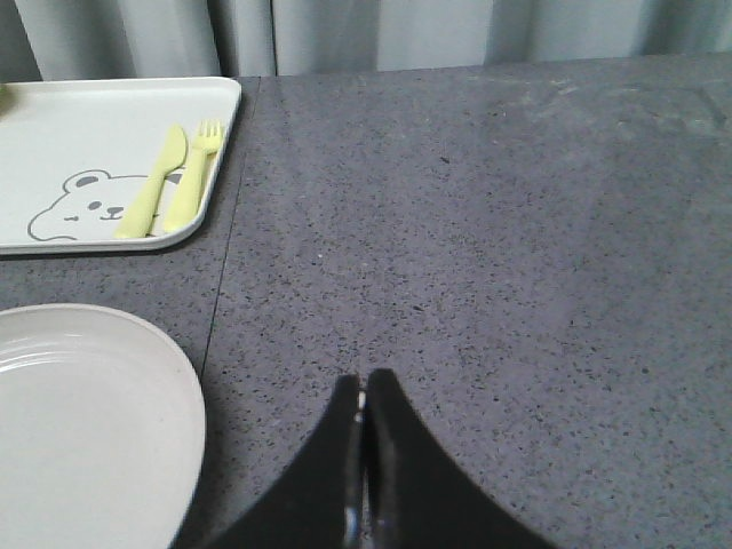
Prompt: Work out how far pixel [619, 132] is from the camera's viewpoint. In cm, please.
Response: Roughly 49.8 cm.

Prompt: Could you estimate how far pixel [104, 517] is from the camera? In cm, please.
Response: The depth is 25.0 cm.

Prompt: What's the distance between pixel [684, 185] and pixel [625, 237]? In cm, please.
Response: About 9.0 cm apart.

Prompt: is pixel [684, 185] closer than 58 cm to the camera
Response: Yes

